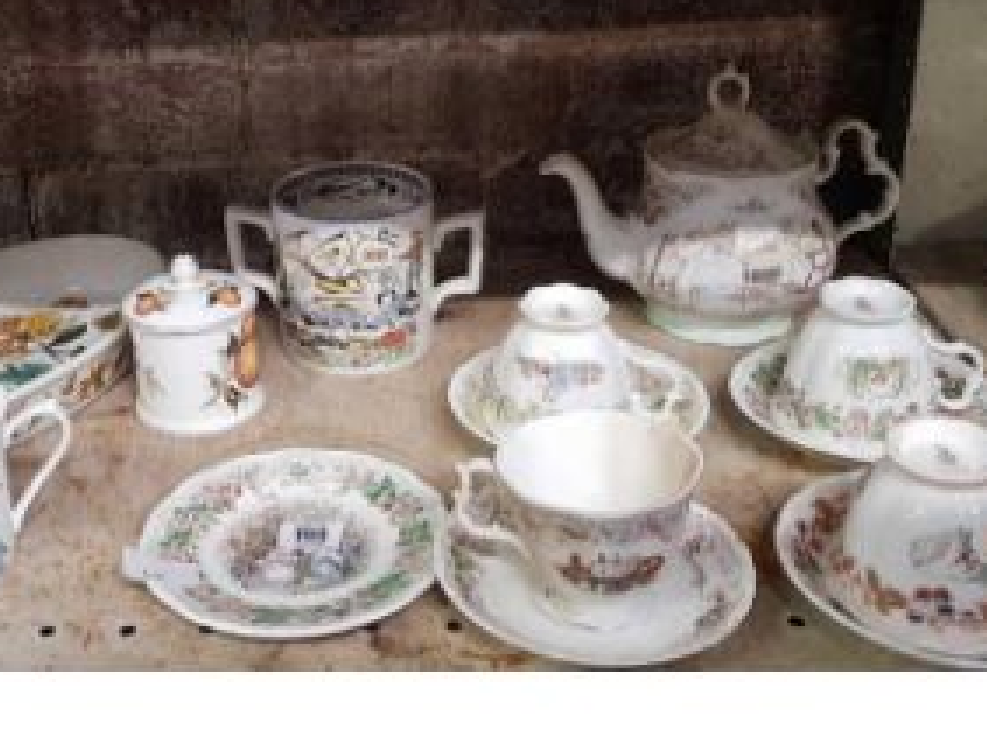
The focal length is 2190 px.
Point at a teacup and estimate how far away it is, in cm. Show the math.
Position in the image: (586, 498)
Edges: (456, 512), (698, 484)
Apparent span = √((698 − 456)² + (512 − 484)²) = 244 px
Actual span ≈ 11.4 cm
Distance = focal length × actual span ÷ apparent span = 2190 × 11.4 ÷ 244 = 102.3 cm
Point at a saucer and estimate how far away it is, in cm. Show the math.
Position in the image: (617, 620)
Edges: (449, 599), (754, 596)
Apparent span = √((754 − 449)² + (599 − 596)²) = 305 px
Actual span ≈ 13.8 cm
Distance = focal length × actual span ÷ apparent span = 2190 × 13.8 ÷ 305 = 99.1 cm
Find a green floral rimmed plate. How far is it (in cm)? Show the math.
Position in the image: (292, 543)
Edges: (124, 561), (442, 529)
Apparent span = √((442 − 124)² + (561 − 529)²) = 320 px
Actual span ≈ 15.6 cm
Distance = focal length × actual span ÷ apparent span = 2190 × 15.6 ÷ 320 = 106.8 cm
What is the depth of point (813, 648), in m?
0.977
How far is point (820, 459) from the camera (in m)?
1.102
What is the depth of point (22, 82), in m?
1.346
